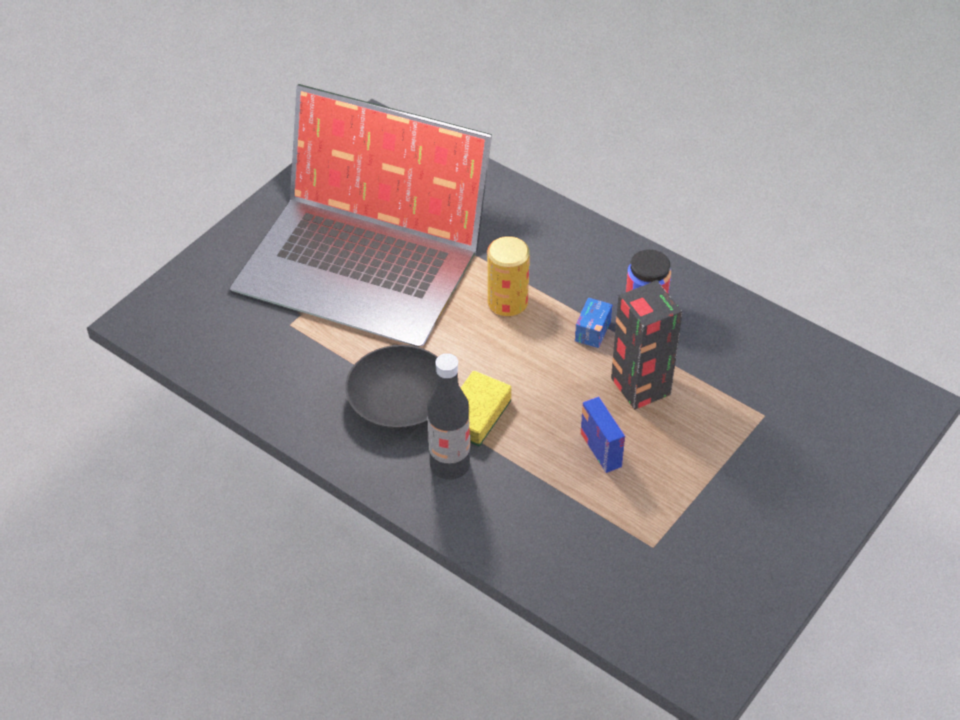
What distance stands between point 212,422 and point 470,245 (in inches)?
37.34

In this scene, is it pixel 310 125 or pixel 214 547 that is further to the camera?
pixel 214 547

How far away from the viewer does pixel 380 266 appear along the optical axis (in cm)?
260.6

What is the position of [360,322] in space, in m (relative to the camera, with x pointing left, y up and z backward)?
(0.191, 0.060, -2.524)

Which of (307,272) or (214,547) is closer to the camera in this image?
(307,272)

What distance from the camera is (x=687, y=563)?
7.337 feet

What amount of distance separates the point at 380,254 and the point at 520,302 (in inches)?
10.33

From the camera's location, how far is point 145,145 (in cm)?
390.4

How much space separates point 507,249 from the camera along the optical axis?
8.122ft

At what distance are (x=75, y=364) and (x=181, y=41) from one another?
113.0 centimetres

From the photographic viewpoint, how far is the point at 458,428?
7.377 ft

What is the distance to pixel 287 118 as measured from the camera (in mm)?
3969

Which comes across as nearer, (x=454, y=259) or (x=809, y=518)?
(x=809, y=518)

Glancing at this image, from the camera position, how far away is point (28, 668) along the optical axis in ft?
9.662

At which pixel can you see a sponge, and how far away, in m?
[485,404], 2.382 m

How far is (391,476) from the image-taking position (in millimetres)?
2338

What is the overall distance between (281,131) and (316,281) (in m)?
1.441

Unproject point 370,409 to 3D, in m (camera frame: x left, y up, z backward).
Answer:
(0.167, -0.076, -2.413)
